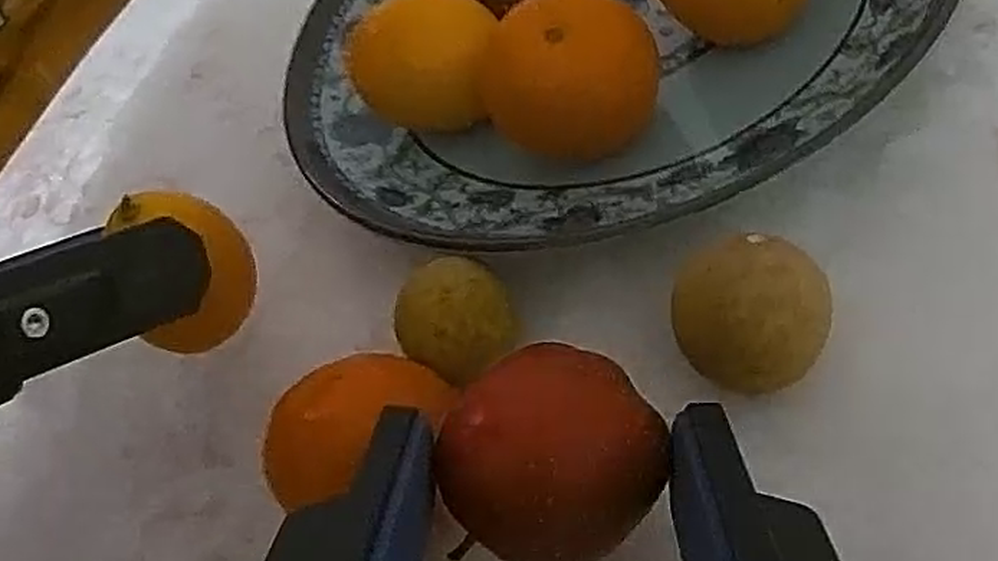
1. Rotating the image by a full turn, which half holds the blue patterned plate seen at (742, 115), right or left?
Right.
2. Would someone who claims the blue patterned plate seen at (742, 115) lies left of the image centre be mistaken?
Yes.
